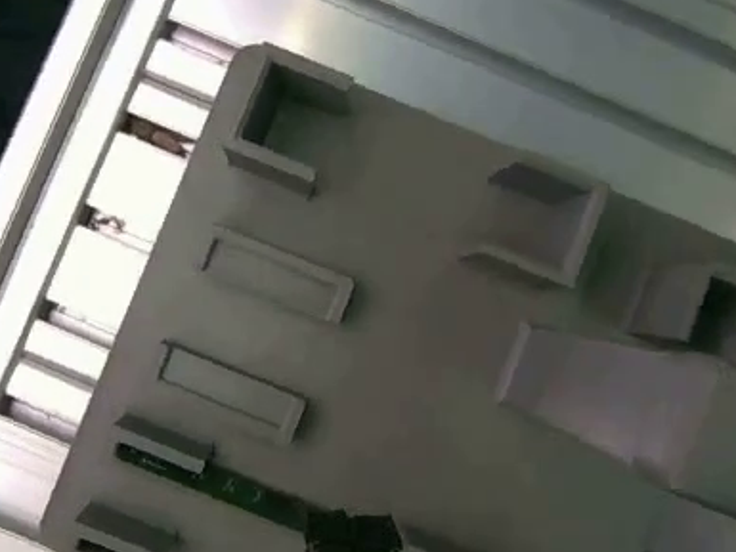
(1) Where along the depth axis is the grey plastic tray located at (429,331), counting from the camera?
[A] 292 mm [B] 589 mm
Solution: [A] 292 mm
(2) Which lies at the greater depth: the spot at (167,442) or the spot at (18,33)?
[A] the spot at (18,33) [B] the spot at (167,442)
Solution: [A] the spot at (18,33)
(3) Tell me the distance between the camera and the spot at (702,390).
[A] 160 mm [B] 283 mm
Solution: [A] 160 mm
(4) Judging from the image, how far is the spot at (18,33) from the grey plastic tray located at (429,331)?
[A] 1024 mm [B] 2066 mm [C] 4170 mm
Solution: [A] 1024 mm
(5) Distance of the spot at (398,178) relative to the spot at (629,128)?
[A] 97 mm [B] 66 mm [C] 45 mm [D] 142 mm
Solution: [A] 97 mm
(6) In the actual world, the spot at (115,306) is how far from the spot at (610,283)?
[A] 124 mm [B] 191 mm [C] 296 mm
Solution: [B] 191 mm
